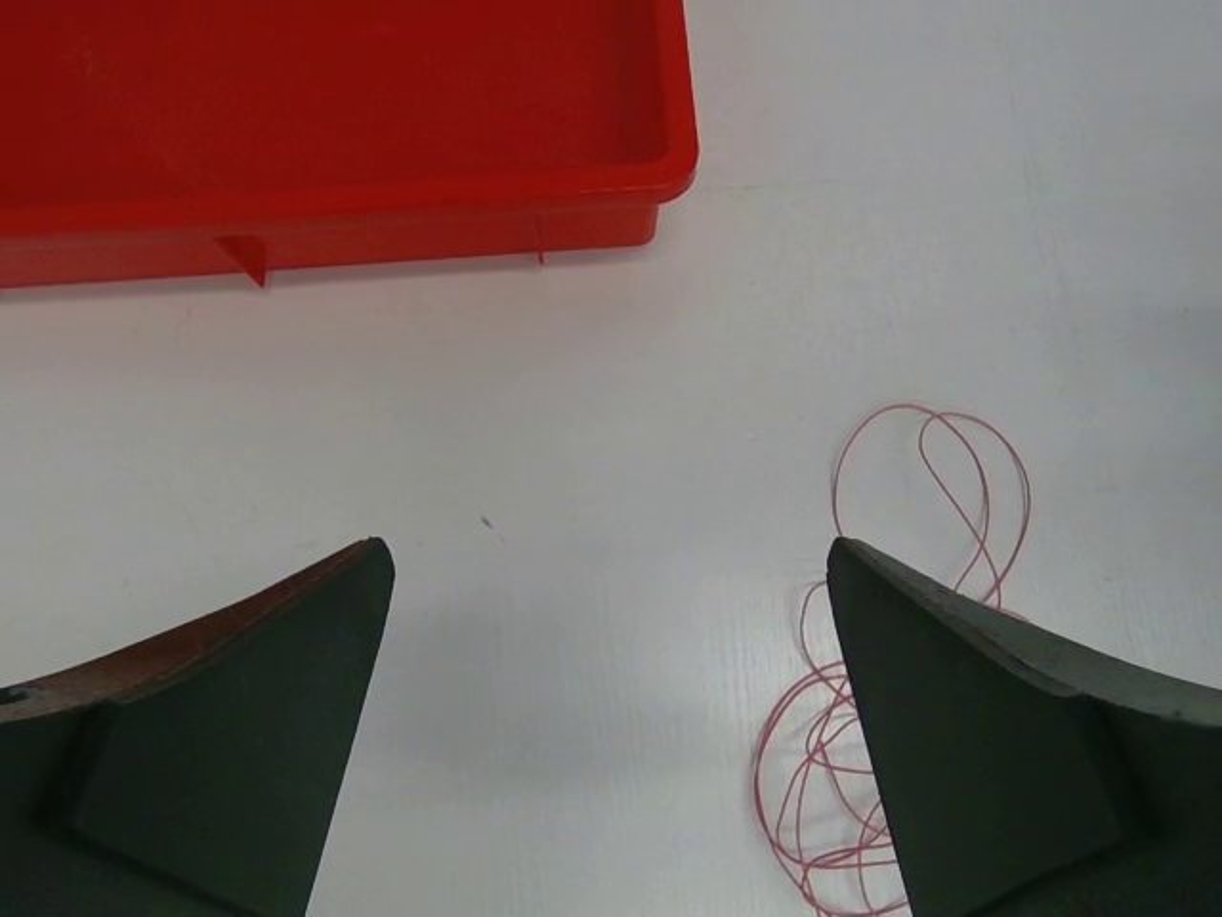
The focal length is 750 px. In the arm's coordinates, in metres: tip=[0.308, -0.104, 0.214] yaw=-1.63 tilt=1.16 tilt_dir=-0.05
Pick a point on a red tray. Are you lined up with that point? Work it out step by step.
Red tray: at (188, 138)
Where the gripper would land, going straight down: (605, 628)
Error right in the image ≈ -0.232 m
Error up in the image ≈ 0.273 m
Image right, in the arm's axes = (cos(yaw), sin(yaw)) = (cos(-1.63), sin(-1.63)) = (-0.059, -0.998)
Image up, in the arm's axes = (-sin(yaw), cos(yaw)) = (0.998, -0.059)
Move = error right × image right + error up × image up = -0.232 × (-0.059, -0.998) + 0.273 × (0.998, -0.059) = (0.286, 0.215) m
Goal = tip + move = (0.308, -0.104) + (0.286, 0.215) = (0.594, 0.111) m
Distance to move = √(0.286² + 0.215²) = 0.358 m
Lined up (within 0.02 m)? 0.358 ≥ 0.02, so no
